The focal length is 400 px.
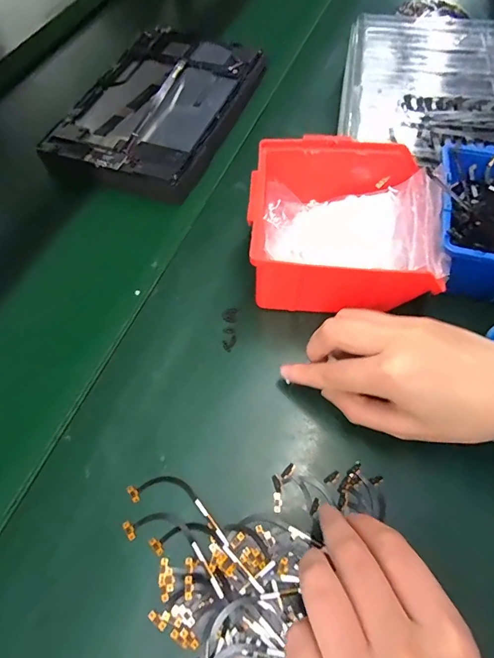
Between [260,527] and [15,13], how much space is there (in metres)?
1.48

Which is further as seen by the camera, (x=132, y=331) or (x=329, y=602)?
(x=132, y=331)

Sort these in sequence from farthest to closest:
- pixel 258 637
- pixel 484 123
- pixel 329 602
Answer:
pixel 484 123, pixel 258 637, pixel 329 602

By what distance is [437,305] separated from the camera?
0.32 metres

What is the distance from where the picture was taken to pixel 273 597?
0.22 meters

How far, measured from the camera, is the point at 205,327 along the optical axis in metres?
0.31

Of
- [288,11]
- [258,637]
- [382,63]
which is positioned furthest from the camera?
[288,11]

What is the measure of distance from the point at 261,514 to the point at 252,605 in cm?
4.6

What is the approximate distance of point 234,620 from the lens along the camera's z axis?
0.21 meters

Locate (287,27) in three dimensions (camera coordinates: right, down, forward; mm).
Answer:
(127, -936, 1233)

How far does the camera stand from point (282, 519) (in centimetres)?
23.9

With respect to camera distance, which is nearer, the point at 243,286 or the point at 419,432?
the point at 419,432

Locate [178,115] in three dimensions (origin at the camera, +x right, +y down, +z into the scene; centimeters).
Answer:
(-7.0, -22.1, 41.1)

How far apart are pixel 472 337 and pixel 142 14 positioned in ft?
4.82

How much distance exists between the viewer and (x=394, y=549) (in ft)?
0.58

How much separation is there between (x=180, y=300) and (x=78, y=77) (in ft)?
4.42

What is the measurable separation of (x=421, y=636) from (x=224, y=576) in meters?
0.11

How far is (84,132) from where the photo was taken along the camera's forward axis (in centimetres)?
39.5

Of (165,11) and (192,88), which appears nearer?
(192,88)

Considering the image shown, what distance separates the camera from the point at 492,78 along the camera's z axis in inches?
14.92

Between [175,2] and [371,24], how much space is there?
111.7cm

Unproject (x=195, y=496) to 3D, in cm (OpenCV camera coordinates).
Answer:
(-3.2, 10.5, 24.8)

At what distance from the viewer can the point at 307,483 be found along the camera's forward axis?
0.25 metres
